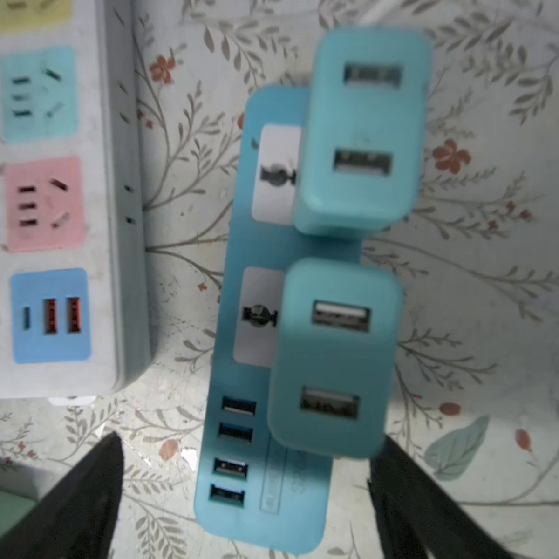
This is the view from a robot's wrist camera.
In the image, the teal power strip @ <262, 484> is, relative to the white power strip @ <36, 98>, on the right.
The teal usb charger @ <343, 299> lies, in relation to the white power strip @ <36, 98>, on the right side of it in the image.
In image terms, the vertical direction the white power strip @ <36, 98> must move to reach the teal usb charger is down.
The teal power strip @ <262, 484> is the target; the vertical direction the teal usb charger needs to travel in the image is down.
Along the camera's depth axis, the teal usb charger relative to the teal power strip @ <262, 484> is closer.
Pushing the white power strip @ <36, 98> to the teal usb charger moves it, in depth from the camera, closer
